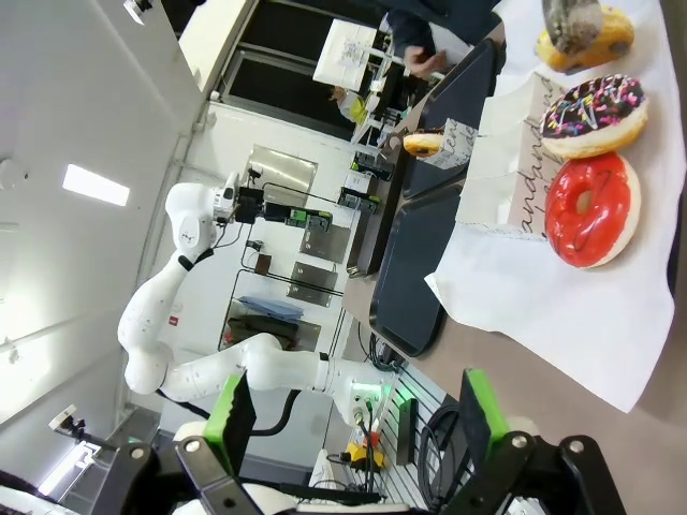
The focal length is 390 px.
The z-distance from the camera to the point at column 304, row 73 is 4.32 m.
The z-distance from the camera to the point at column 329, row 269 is 4.79 m.
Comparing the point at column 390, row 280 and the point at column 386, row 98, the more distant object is the point at column 386, row 98.
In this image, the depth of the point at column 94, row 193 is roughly 2.80 m.
